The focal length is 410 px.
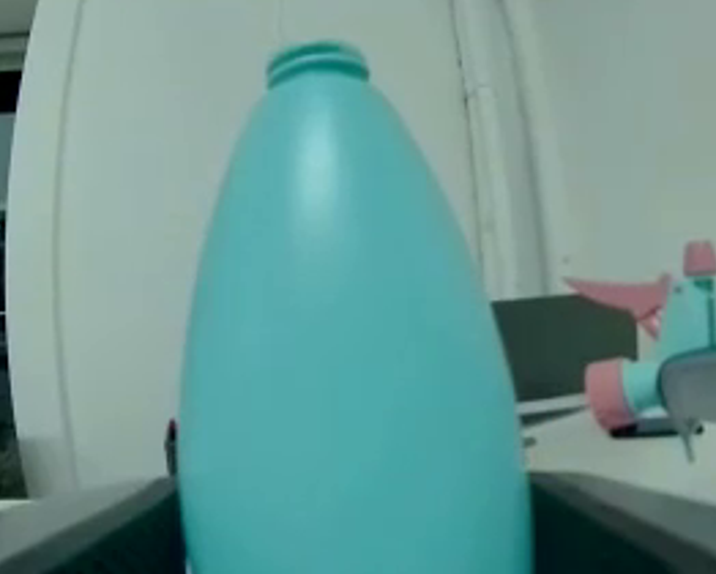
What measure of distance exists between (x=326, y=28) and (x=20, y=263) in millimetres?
831

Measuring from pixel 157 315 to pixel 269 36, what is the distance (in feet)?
2.138

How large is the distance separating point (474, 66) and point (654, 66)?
1.461 ft

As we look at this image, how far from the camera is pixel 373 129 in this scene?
7.2 centimetres

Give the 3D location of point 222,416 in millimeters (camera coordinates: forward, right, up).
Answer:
(62, -21, -21)

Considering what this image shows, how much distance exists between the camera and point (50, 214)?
0.640m

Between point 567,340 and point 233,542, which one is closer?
point 233,542

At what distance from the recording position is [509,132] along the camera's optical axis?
103.3 cm

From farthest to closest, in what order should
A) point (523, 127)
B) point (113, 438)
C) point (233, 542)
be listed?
point (523, 127) > point (113, 438) > point (233, 542)

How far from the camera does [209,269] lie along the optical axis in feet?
0.233

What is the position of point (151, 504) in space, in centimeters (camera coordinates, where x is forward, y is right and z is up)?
(6.4, -3.6, -3.9)

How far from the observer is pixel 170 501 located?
0.229 ft

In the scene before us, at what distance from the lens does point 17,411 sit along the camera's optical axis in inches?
23.61

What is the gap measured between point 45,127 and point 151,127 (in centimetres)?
20.9

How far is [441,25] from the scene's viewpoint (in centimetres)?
100.4

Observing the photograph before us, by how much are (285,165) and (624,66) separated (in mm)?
1168

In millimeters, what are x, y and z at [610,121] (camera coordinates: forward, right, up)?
(910, 645, 415)

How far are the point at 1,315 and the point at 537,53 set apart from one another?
67.28 inches

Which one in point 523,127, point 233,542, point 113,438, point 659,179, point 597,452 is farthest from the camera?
point 523,127

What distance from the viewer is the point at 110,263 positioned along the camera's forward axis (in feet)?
2.280

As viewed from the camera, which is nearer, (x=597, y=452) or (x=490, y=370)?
(x=490, y=370)

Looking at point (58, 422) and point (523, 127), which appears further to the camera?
point (523, 127)

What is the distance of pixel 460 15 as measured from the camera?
973mm
